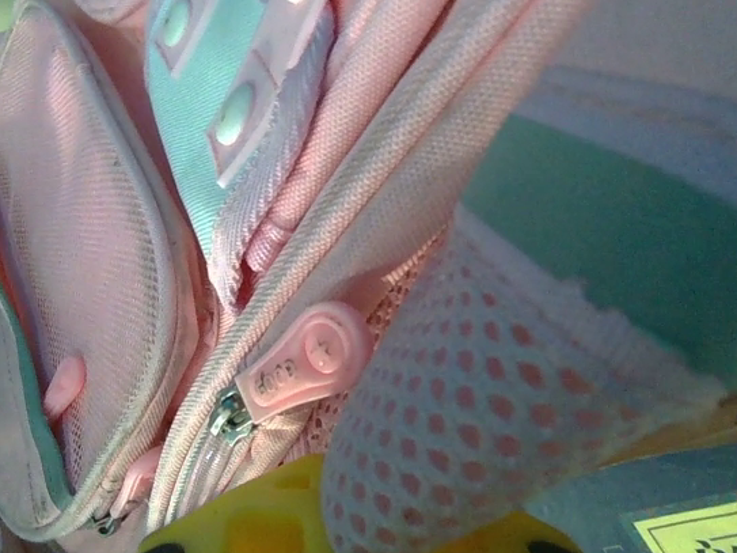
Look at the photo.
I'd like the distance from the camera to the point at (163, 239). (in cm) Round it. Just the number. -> 14
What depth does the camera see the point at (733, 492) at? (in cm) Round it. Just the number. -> 11
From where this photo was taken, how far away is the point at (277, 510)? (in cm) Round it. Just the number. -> 7
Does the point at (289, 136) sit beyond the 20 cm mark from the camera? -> no
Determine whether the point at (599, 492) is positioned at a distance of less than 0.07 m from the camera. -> no
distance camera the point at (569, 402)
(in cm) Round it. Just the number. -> 5
